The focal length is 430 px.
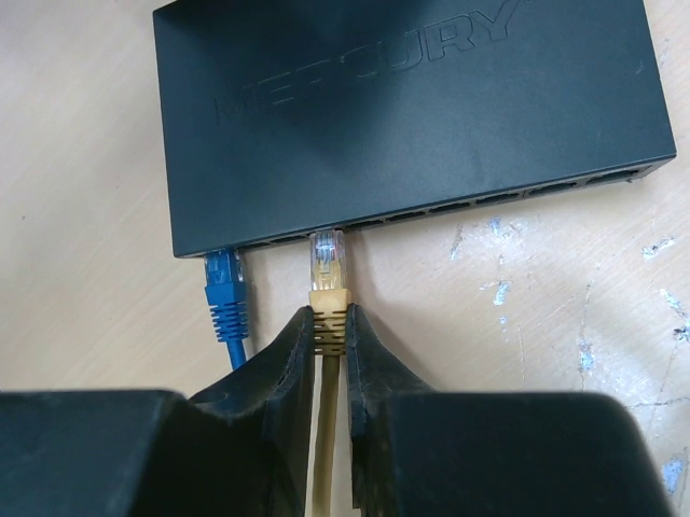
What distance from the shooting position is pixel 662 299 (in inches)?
4.96

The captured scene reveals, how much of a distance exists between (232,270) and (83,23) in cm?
16.0

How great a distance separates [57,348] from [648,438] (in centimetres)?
24.1

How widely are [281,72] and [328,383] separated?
0.10 m

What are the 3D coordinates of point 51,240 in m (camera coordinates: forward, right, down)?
(0.207, -0.145, -0.010)

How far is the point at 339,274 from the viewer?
141 mm

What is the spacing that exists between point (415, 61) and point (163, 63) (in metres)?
0.10

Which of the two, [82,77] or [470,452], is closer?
[470,452]

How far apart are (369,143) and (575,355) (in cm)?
9.2

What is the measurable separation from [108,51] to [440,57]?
0.17 metres

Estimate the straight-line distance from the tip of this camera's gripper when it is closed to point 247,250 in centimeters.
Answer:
4.7

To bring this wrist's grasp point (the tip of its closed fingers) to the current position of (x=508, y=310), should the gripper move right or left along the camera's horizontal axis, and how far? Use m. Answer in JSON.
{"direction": "right", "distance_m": 0.058}

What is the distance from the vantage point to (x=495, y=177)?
11.9cm

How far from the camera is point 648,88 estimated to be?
109mm

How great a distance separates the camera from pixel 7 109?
0.22 meters

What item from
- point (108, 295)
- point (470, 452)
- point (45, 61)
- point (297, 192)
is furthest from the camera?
point (45, 61)

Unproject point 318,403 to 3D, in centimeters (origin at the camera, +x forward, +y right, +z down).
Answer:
(15.4, -1.0, 5.1)

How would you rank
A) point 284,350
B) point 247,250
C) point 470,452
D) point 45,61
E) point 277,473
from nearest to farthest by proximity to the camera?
point 470,452 → point 277,473 → point 284,350 → point 247,250 → point 45,61

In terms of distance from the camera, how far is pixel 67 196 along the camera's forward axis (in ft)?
0.67

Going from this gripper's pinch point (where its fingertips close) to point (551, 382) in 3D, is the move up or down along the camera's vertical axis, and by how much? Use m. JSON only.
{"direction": "down", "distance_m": 0.019}

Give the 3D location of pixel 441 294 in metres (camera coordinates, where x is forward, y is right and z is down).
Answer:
(0.146, 0.032, 0.011)

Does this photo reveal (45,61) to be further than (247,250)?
Yes

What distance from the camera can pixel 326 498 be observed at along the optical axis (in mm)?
136

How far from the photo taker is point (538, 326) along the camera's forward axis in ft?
0.45

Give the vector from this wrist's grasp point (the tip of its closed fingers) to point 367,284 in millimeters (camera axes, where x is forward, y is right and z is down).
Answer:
(6, 12, -11)

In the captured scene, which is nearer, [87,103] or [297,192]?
[297,192]

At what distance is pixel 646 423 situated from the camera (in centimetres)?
12.6
